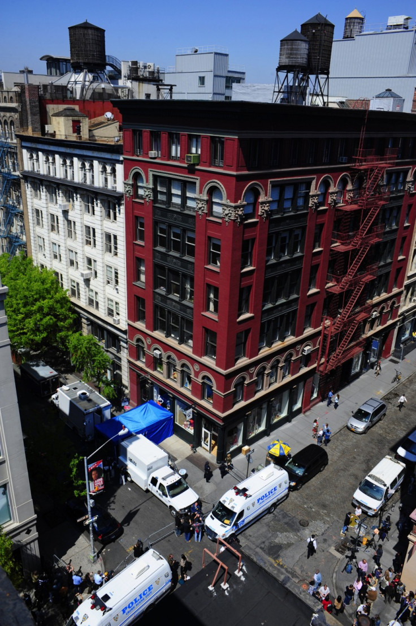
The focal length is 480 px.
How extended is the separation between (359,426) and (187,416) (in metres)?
15.8

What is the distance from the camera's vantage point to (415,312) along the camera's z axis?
5994cm

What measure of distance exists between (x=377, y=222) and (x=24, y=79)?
58.1 meters

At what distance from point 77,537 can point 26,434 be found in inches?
383

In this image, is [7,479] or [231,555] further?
[7,479]

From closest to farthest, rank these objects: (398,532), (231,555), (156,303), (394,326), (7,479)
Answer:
(231,555), (7,479), (398,532), (156,303), (394,326)

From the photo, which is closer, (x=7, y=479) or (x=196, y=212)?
(x=7, y=479)

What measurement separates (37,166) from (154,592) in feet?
139

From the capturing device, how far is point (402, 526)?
3300 cm

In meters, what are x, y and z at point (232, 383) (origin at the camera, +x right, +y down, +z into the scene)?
(1.82, 5.34, 36.38)

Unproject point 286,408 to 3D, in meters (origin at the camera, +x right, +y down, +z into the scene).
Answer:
(7.21, 8.82, 44.12)

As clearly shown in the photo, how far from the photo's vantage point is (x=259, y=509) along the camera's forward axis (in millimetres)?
33062

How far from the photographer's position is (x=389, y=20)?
197ft

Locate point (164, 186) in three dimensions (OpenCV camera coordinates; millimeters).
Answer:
(-3328, -9597, 36406)

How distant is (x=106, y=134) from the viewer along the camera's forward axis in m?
48.7

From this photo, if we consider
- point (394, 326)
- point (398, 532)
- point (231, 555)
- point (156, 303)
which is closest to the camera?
point (231, 555)

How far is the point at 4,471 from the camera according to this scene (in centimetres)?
2558

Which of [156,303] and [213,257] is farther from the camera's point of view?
[156,303]

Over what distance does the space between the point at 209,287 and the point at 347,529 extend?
1935cm

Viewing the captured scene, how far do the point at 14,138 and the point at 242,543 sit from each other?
47.7 metres

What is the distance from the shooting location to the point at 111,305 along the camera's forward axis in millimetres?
45688

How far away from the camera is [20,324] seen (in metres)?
44.3

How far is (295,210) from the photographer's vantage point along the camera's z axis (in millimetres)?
36438
